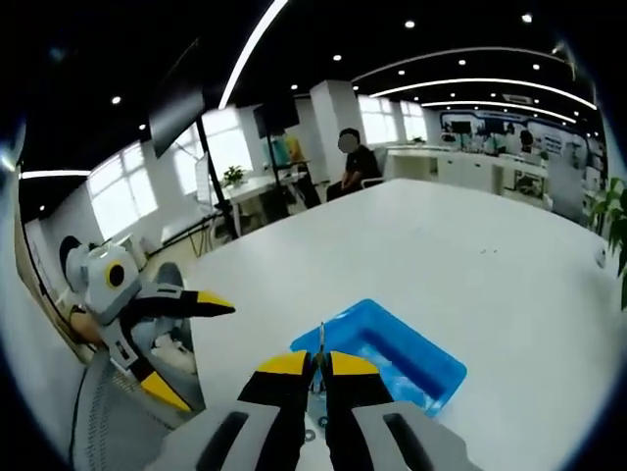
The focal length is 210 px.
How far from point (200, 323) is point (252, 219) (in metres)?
2.544

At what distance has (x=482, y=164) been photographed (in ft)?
5.222

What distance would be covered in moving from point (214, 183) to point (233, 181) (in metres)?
2.233

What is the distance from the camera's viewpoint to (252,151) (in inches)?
147.85

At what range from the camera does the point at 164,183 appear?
9.935 ft

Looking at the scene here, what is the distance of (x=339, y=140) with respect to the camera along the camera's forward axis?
6.611 feet

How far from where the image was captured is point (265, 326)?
33.1 centimetres

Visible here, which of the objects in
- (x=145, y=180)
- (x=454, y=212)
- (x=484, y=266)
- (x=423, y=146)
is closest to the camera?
(x=484, y=266)

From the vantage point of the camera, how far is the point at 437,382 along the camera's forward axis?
17.3 centimetres

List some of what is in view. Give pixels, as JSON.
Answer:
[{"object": "tweezers", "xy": [321, 340]}]

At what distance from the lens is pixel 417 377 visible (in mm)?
193

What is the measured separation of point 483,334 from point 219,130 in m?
4.493

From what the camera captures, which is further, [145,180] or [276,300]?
[145,180]

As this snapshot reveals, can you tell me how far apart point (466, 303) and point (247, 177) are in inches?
168.73

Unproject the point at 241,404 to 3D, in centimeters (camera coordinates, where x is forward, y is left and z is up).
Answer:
(5.1, 2.4, -5.0)

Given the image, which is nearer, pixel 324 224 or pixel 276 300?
pixel 276 300

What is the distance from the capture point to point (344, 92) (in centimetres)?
303.4

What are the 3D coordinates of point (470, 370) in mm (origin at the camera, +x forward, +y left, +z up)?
(174, -195, -150)
